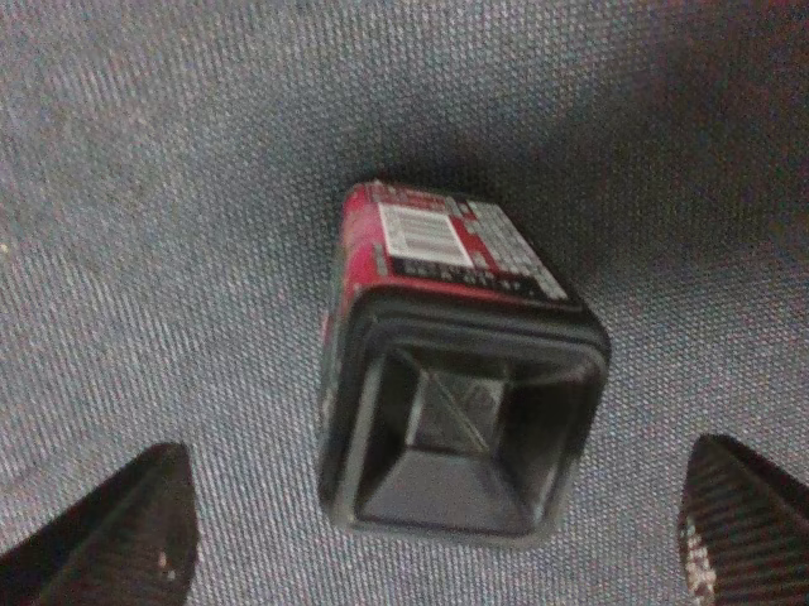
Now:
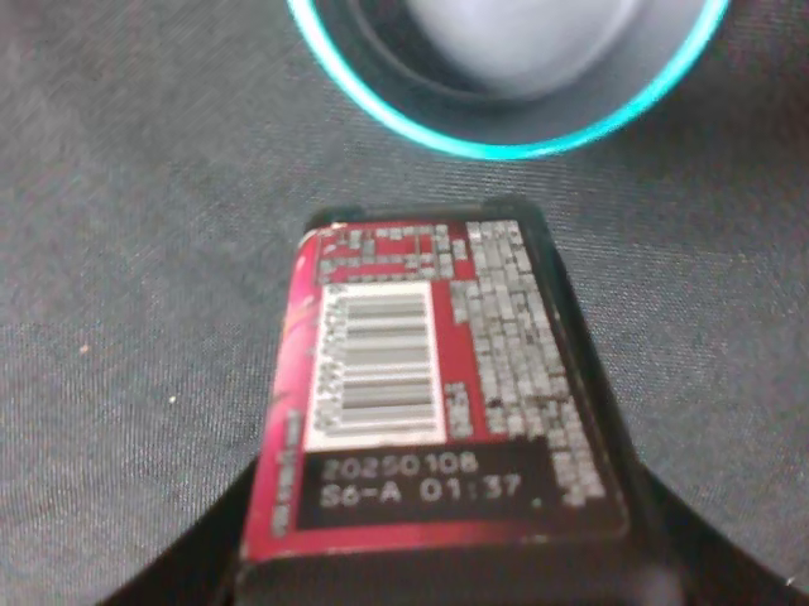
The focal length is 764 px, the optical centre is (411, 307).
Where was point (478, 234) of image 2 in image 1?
moved
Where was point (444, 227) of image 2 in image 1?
moved
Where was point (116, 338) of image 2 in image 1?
out of view
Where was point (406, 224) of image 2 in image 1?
moved
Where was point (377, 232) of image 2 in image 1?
moved
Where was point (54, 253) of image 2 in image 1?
out of view
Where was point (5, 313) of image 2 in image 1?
out of view
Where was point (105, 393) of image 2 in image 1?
out of view
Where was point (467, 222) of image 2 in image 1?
moved
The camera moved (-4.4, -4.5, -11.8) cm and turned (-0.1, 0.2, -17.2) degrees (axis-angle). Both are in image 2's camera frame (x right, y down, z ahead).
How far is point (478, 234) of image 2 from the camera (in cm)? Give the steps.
Match in image 1: it moved, so can't triangulate
Estimated depth ≈ 12.4 cm
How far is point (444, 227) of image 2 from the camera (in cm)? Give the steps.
Match in image 1: it moved, so can't triangulate
Estimated depth ≈ 12.5 cm
